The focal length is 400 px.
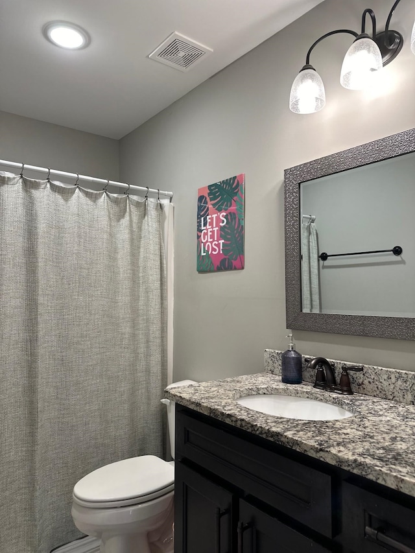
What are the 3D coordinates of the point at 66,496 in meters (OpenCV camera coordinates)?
(-0.74, 1.15, 2.08)

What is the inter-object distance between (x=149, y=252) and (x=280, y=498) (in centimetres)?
167

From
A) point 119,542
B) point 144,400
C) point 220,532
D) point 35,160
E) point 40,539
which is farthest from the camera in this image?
point 35,160

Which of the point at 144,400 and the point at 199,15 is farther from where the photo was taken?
the point at 144,400

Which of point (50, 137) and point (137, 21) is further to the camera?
point (50, 137)

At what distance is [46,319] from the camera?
80.8 inches

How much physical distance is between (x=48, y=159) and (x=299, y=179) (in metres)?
1.96

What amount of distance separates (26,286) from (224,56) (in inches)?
61.4

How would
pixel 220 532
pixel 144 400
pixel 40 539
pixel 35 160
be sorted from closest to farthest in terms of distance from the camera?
pixel 220 532, pixel 40 539, pixel 144 400, pixel 35 160

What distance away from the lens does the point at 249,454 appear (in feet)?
3.67

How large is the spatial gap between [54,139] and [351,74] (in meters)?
2.23

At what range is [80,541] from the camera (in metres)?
2.10

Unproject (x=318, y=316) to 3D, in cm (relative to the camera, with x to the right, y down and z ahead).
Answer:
(45, 16, 161)

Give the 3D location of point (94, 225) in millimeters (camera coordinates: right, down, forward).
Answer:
(-639, -286, 2242)

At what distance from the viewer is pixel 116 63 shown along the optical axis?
6.98ft

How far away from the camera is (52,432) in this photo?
2045 mm

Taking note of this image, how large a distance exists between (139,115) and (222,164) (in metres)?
0.96

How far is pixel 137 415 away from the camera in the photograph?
2342mm

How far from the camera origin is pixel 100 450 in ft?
7.20

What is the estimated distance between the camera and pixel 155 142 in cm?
275

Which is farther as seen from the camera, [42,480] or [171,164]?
[171,164]

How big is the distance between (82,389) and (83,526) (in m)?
0.69

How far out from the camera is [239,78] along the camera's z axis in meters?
2.07
